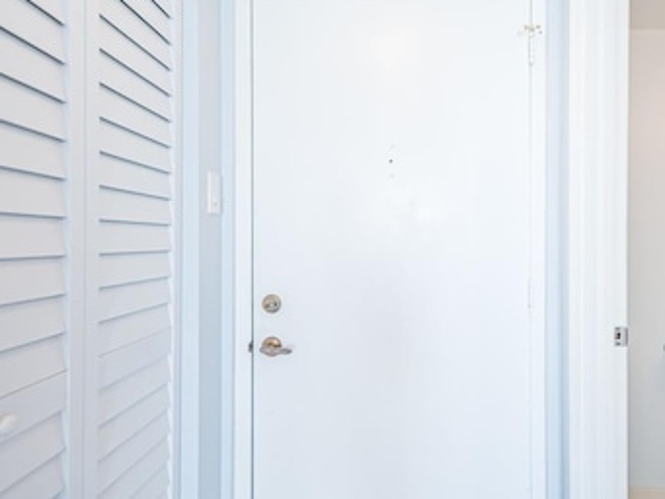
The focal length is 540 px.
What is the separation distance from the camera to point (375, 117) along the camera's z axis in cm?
168

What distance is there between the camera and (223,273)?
170 centimetres

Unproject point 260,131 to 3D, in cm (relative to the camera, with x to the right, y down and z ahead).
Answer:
(-22, -37, 172)

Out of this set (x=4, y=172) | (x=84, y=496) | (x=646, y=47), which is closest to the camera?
(x=4, y=172)

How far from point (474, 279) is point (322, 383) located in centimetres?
58

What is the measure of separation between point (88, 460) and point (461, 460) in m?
1.10

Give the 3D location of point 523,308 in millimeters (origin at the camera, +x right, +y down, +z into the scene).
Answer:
(606, 187, 1636)

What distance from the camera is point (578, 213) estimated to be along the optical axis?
4.80 ft

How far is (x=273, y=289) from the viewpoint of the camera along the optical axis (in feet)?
5.67

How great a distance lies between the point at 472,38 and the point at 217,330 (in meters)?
1.20

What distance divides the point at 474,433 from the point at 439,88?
1.09 meters

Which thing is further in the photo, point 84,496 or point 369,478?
point 369,478

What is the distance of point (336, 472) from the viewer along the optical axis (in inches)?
67.2

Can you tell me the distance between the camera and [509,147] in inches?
64.3

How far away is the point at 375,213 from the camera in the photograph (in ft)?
5.53

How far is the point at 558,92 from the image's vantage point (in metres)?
1.59

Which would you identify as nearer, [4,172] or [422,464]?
[4,172]

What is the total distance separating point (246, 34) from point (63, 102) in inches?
35.7

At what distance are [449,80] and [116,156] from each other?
1.02 m

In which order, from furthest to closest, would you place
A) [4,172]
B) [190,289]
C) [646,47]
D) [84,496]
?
[646,47] > [190,289] > [84,496] > [4,172]

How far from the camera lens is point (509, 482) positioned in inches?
64.7

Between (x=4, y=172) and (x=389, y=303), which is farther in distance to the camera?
(x=389, y=303)

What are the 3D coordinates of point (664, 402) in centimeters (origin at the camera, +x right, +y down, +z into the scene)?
(147, 68, 223)
